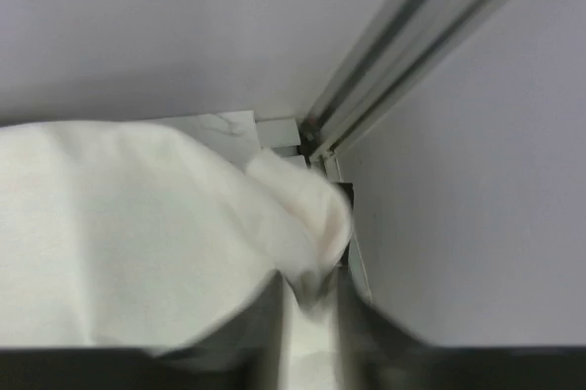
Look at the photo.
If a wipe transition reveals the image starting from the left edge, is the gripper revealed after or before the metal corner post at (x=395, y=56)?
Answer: before
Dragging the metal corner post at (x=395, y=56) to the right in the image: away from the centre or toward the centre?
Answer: away from the centre
